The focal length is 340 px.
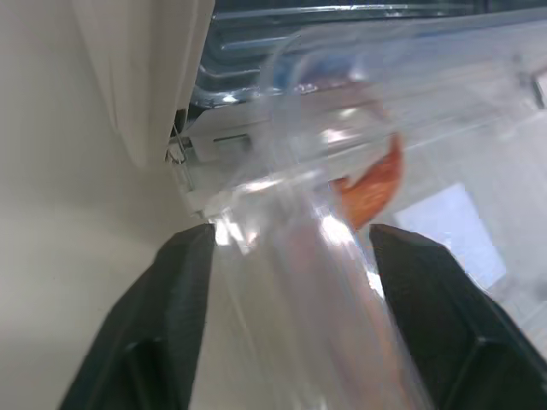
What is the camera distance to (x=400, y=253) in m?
0.08

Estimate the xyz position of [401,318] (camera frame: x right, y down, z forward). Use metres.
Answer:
(0.031, 0.027, 0.081)

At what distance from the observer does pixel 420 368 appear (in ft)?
0.24

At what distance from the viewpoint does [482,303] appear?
0.207 feet

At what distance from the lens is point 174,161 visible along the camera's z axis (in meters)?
0.14

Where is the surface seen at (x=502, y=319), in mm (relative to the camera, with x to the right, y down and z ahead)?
(43, 21, 62)

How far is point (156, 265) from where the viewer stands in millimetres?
73

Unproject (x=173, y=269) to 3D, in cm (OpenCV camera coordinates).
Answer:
(-2.1, 1.3, 7.2)

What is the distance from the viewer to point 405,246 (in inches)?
3.16

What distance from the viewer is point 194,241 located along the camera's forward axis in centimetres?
8.3

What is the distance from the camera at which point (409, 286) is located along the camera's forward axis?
7.7cm

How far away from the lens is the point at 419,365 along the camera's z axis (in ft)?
0.24
